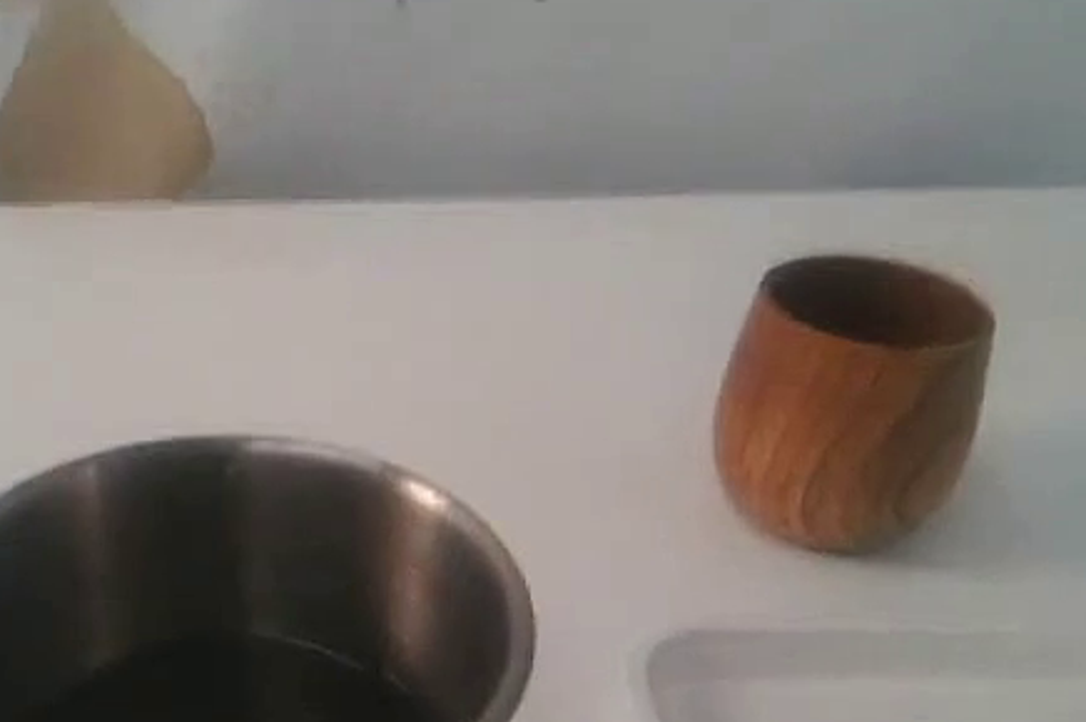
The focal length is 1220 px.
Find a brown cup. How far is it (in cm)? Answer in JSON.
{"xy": [855, 374], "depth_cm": 34.4}
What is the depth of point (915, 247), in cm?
59.6
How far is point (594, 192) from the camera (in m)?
0.672
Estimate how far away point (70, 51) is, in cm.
59.0
